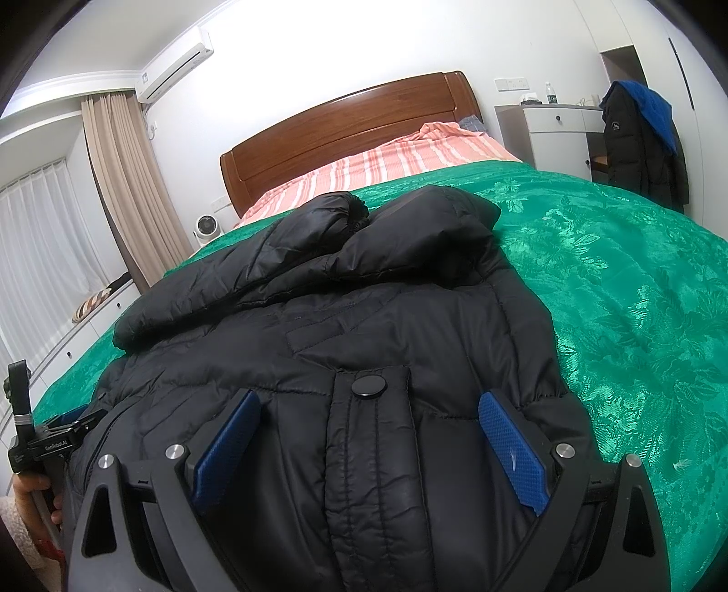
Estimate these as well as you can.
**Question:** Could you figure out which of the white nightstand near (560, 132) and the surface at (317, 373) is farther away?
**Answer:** the white nightstand near (560, 132)

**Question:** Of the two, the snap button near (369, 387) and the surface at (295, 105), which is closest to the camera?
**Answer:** the snap button near (369, 387)

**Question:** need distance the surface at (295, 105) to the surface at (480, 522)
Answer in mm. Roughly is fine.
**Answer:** approx. 2274 mm

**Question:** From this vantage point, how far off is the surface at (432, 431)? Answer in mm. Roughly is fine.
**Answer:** approx. 98 mm

